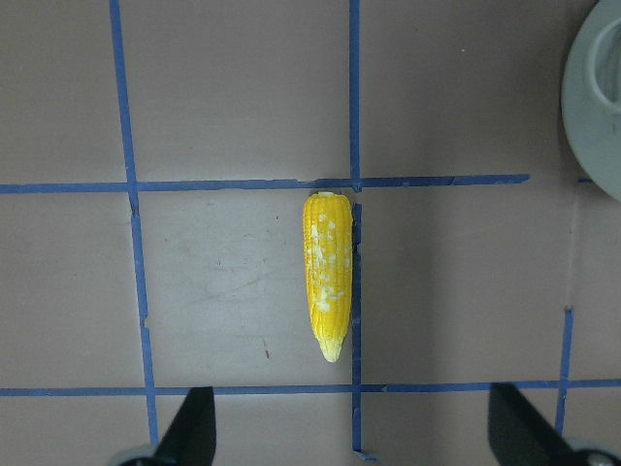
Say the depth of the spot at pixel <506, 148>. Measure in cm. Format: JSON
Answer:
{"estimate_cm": 46.7}
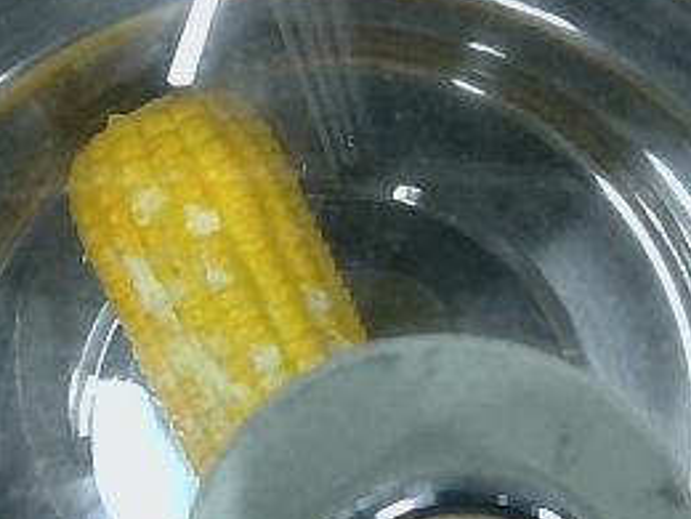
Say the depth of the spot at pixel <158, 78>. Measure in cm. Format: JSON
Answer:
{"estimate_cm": 23.8}
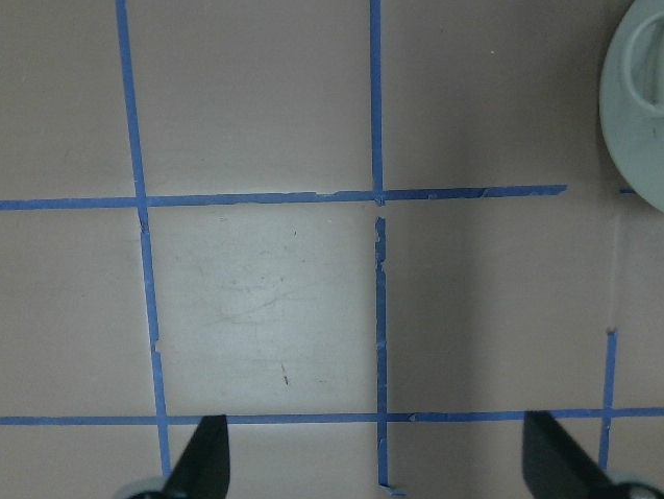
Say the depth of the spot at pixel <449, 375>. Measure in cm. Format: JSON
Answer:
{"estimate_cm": 50.8}
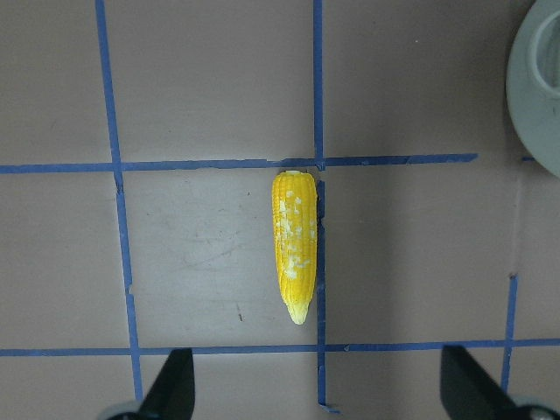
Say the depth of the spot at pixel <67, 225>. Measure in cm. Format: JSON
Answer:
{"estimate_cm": 48.8}
